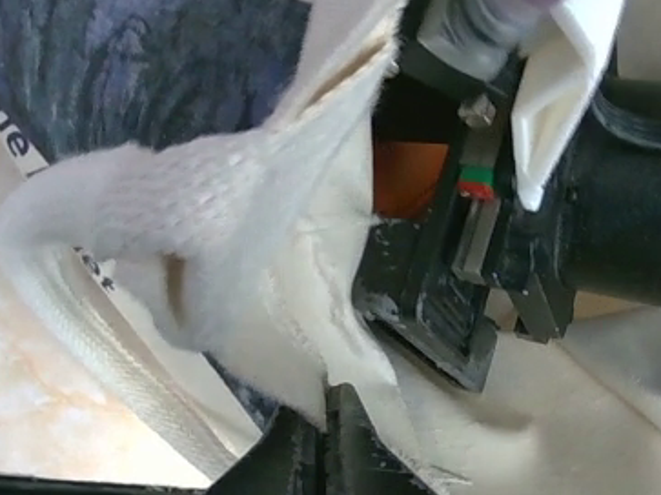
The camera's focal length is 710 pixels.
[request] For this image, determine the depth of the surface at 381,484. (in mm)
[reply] approximately 90 mm
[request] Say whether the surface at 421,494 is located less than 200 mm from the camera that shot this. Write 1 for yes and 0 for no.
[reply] 1
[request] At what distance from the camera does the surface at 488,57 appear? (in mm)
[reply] approximately 133 mm
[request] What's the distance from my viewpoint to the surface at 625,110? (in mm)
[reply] approximately 169 mm
